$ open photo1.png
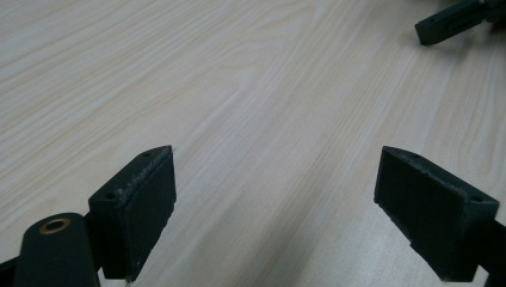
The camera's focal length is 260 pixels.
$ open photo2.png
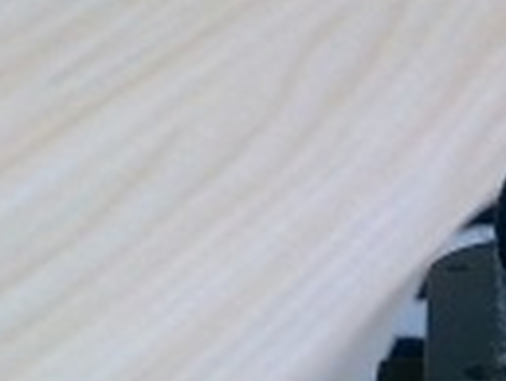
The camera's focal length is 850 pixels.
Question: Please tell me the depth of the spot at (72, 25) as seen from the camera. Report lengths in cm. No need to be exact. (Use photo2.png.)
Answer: 33 cm

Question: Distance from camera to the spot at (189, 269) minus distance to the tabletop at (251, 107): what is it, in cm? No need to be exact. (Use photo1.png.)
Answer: -5 cm

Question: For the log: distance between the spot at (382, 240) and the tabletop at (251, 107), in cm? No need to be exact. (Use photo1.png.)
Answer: 11 cm

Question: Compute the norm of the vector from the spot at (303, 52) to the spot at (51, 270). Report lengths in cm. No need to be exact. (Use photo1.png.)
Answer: 20 cm

